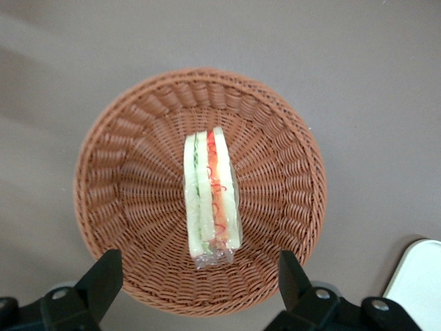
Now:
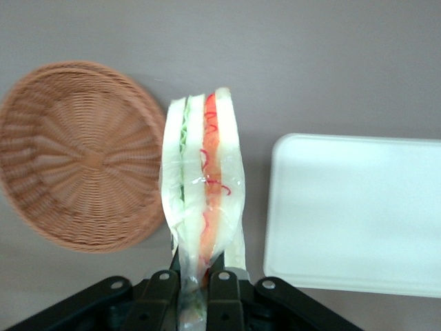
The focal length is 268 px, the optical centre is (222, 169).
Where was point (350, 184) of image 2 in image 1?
out of view
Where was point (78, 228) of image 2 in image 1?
[145, 270]
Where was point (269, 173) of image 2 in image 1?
[387, 274]
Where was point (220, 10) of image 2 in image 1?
[406, 85]
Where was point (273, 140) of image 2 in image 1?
[405, 241]
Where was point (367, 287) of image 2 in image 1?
out of view
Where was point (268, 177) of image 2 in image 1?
[384, 278]
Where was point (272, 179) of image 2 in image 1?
[388, 283]
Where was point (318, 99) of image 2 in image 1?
out of view
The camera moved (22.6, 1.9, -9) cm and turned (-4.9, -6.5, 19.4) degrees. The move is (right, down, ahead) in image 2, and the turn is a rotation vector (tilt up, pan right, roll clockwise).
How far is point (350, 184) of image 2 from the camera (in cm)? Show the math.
Match in image 1: out of view, so can't triangulate
Depth ~ 43.6 cm
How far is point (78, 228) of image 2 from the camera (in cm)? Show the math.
Match in image 1: (145, 270)
Lens distortion: small
With the camera's turn undone = (145, 270) rotated by (4.9, 6.5, -19.4) degrees = (210, 257)
Disparity in x = 210 - 78 = 132 px
Pixels from centre = 210 - 222 = -12 px
Depth = (focal length * move right - pixels from centre * move ahead) / disparity = (268 * 22.6 - (-12) * (-9)) / 132 = (6056.8 - 108) / 132 = 5948.8 / 132 = 45.1 cm
